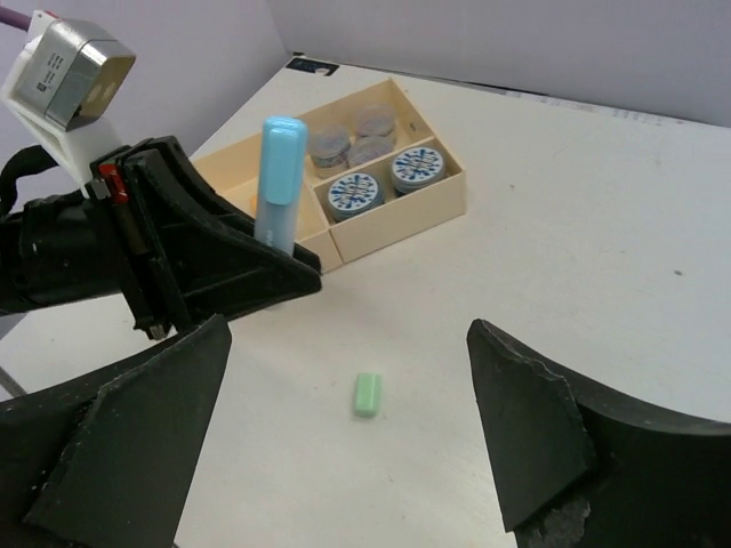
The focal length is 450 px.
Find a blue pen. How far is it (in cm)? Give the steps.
Pixel: (281, 183)
Edges: (273, 247), (286, 117)
Apparent span = sqrt((286 - 273)^2 + (247 - 117)^2) = 131 px
True span: about 7.4 cm
Depth = focal length * true span / apparent span = 450 * 7.4 / 131 = 25.4 cm
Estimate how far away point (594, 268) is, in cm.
47.9
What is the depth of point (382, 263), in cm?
54.3
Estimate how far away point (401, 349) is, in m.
0.47
